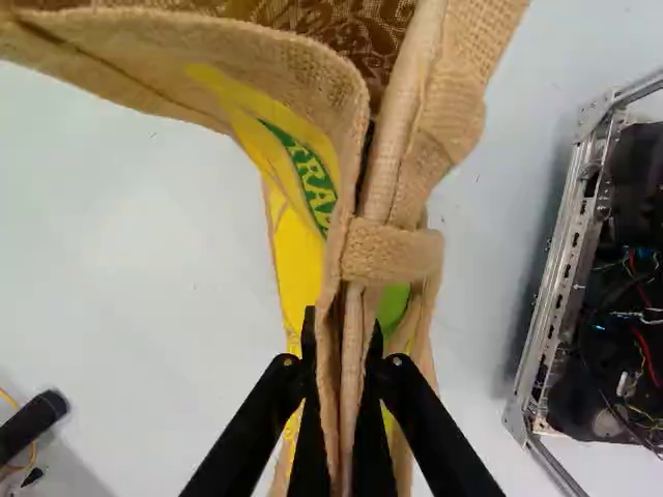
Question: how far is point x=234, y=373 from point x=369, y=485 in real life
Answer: ~50.8 cm

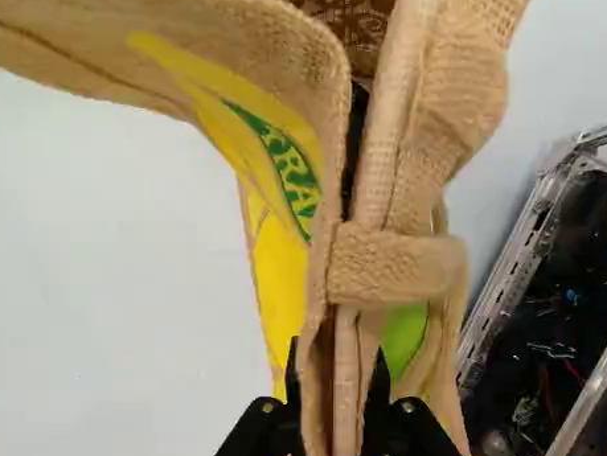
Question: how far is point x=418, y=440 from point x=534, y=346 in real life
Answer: ~45.0 cm

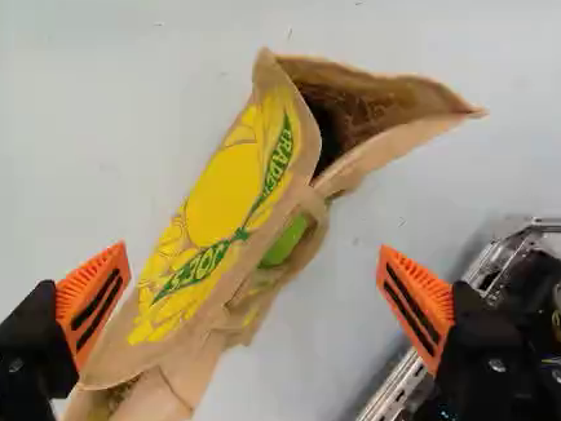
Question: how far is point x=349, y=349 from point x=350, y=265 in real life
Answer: ~15.3 cm

